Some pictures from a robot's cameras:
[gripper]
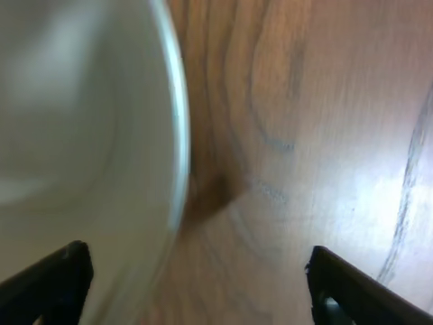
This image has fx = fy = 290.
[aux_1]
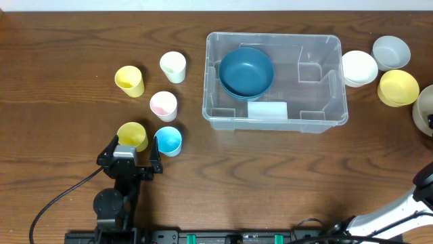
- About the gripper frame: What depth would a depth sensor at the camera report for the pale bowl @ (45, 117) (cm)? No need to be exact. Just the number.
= 12
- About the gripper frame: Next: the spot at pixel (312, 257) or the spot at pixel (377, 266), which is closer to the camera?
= spot at pixel (312, 257)
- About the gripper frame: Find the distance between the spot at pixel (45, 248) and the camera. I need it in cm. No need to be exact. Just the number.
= 13
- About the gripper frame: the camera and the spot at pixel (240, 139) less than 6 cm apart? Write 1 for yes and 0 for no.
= 0
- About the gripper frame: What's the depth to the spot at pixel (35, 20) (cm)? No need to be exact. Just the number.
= 11
